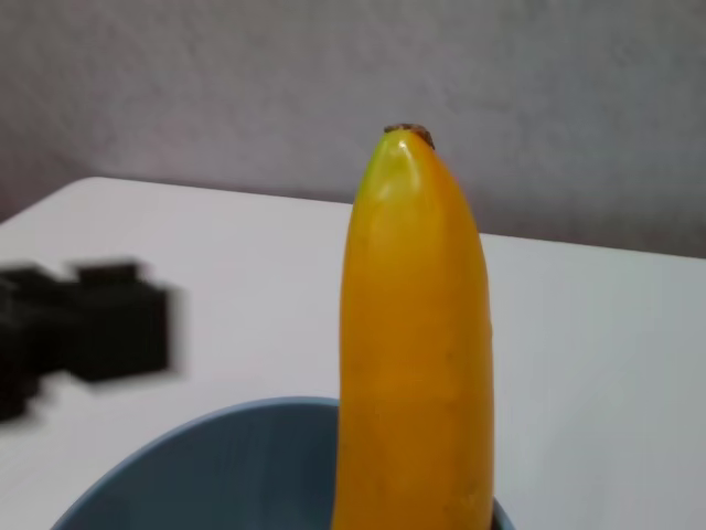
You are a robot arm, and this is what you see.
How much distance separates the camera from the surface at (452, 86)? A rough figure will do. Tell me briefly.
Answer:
Depth: 528 mm.
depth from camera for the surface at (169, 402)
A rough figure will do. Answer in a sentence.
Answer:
I'd estimate 445 mm.
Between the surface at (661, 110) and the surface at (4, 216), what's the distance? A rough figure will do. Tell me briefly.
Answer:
913 mm
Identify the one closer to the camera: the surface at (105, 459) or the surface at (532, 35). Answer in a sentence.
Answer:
That would be the surface at (105, 459).
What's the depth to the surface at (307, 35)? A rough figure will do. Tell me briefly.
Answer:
567 mm from the camera.
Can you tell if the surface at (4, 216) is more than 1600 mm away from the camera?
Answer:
no
